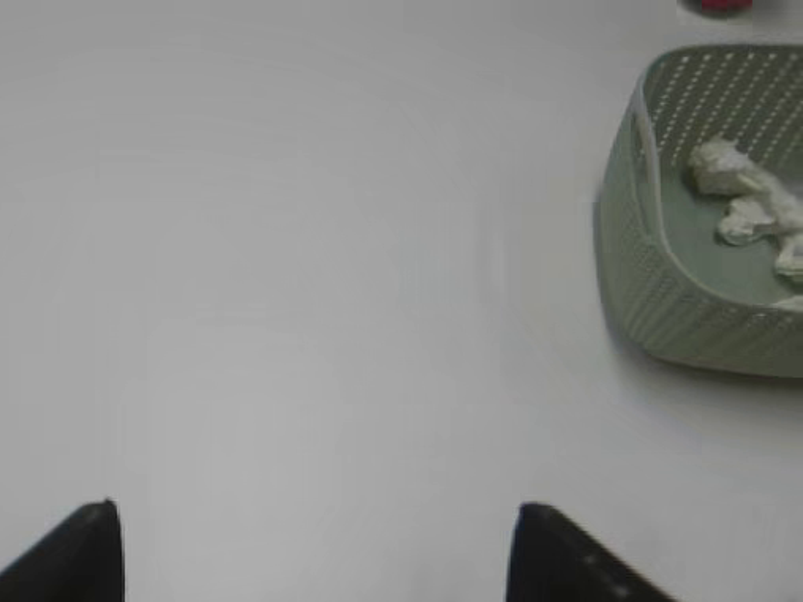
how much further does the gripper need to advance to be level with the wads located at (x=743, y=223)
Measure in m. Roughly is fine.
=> 0.34 m
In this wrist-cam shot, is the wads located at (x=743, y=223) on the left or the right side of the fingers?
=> Right
